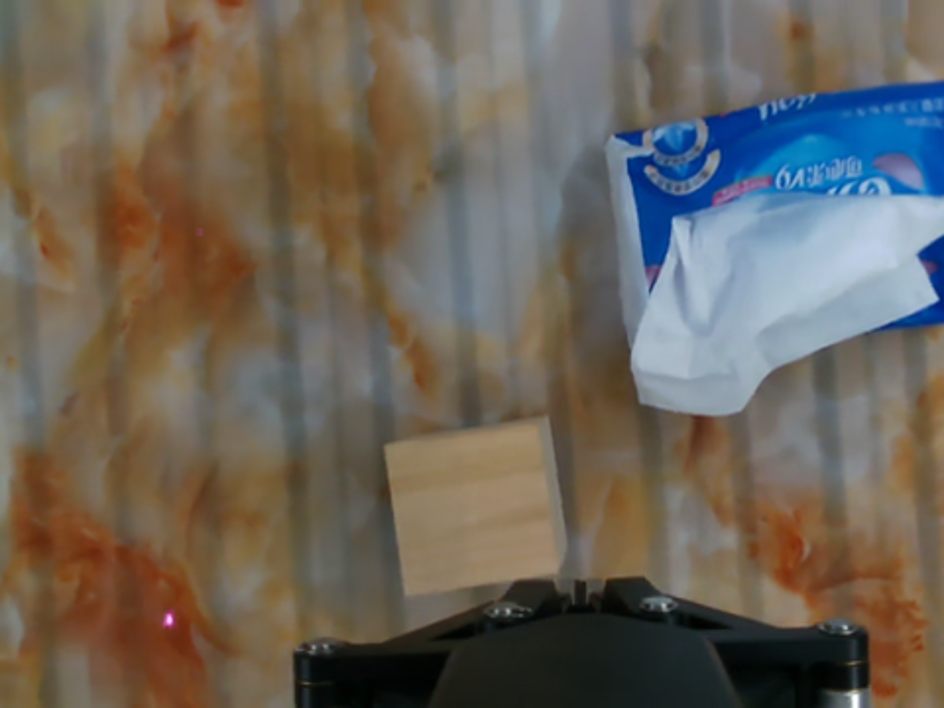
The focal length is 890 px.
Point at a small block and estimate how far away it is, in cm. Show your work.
Position in the image: (472, 478)
Opposite edges: (393, 518), (557, 494)
Apparent span = √((557 - 393)² + (518 - 494)²) = 166 px
Real span ≈ 6.4 cm
Distance = focal length × real span / apparent span = 890 × 6.4 / 166 = 34.3 cm
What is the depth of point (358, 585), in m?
0.402
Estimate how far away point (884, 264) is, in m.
0.348
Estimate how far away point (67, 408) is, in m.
0.407
